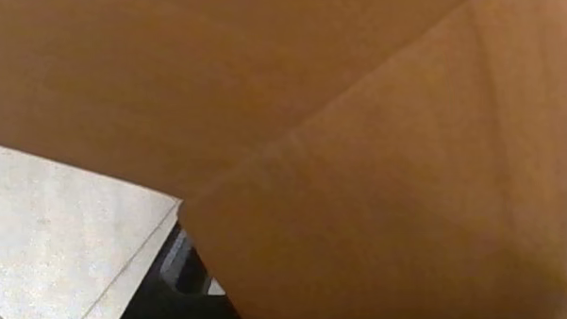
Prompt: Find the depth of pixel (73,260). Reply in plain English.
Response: The depth of pixel (73,260) is 1545 millimetres.

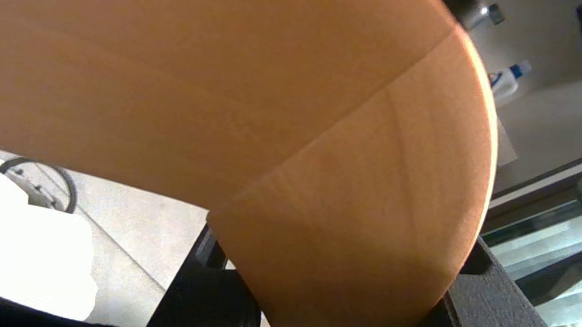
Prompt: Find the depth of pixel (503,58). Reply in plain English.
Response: The depth of pixel (503,58) is 1357 millimetres.

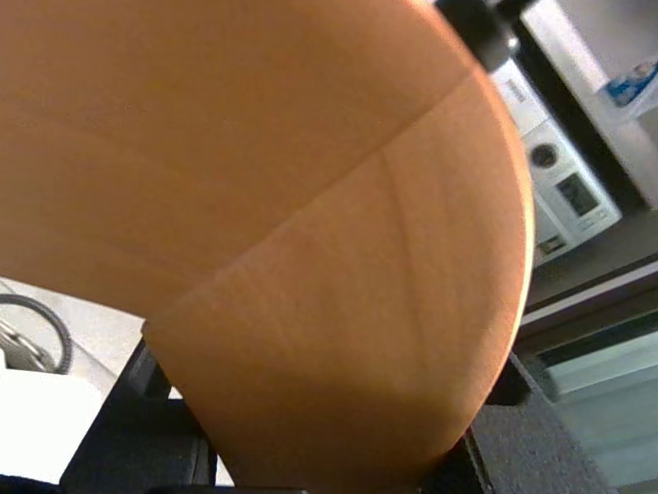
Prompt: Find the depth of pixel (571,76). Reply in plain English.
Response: The depth of pixel (571,76) is 1280 millimetres.

